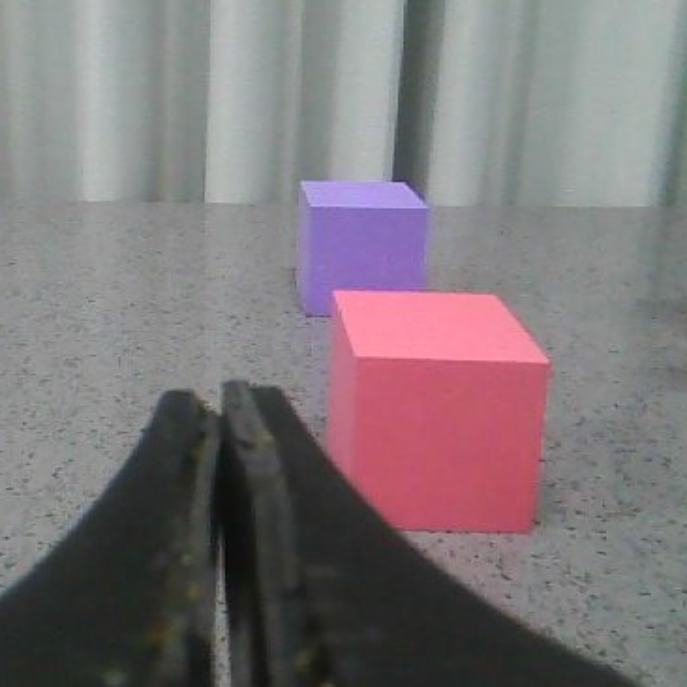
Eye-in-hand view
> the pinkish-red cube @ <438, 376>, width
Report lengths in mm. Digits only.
73
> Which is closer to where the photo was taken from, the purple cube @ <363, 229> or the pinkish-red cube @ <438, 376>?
pinkish-red cube
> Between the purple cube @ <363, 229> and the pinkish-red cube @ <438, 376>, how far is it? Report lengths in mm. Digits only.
189
